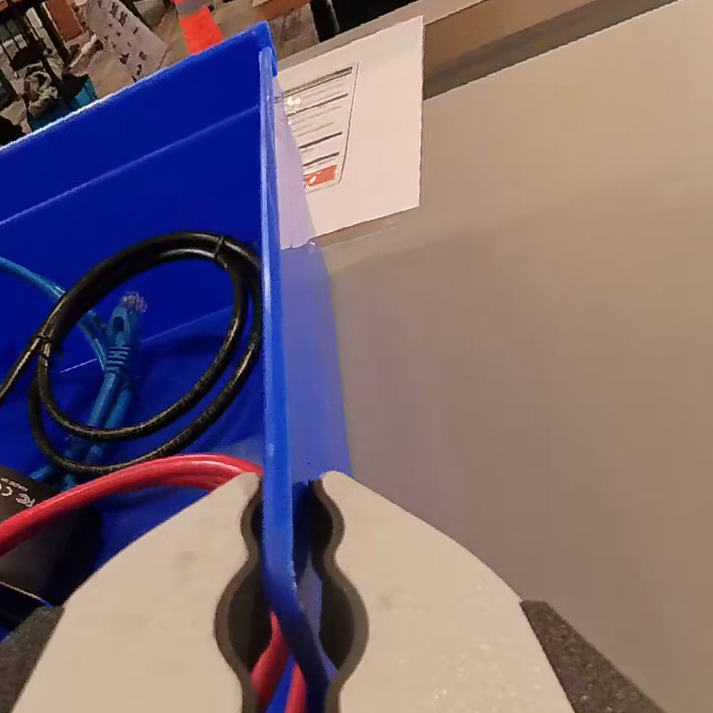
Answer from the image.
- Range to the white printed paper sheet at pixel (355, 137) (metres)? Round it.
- About 0.49 metres.
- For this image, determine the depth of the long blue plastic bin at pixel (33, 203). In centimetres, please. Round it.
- Its depth is about 35 centimetres.
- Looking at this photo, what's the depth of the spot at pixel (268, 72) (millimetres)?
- 286 millimetres.
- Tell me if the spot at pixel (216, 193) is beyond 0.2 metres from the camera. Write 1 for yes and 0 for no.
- 1
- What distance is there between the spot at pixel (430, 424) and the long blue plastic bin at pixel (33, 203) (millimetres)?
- Roughly 215 millimetres.
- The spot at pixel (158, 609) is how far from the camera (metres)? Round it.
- I'd say 0.09 metres.
